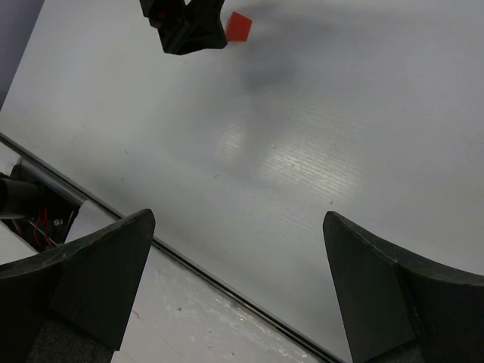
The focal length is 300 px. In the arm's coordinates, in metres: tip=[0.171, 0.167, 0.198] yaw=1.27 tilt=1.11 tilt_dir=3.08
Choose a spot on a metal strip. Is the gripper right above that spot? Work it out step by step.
Metal strip: pixel (221, 286)
Where the gripper would land: (319, 226)
Gap right in the picture ~ -0.120 m
Gap up in the picture ~ -0.070 m
Picture right, in the arm's axes = (cos(yaw), sin(yaw)) = (cos(1.27), sin(1.27)) = (0.296, 0.955)
Picture up, in the arm's axes = (-sin(yaw), cos(yaw)) = (-0.955, 0.296)
Move = gap right * picture right + gap up * picture up = -0.120 * (0.296, 0.955) + (-0.070) * (-0.955, 0.296) = (0.031, -0.135) m
Target = tip + move = (0.171, 0.167) + (0.031, -0.135) = (0.202, 0.032) m
Length of the move = sqrt(0.031**2 + (-0.135)**2) = 0.139 m
Lined up (within 0.02 m)? 0.139 >= 0.02, so no
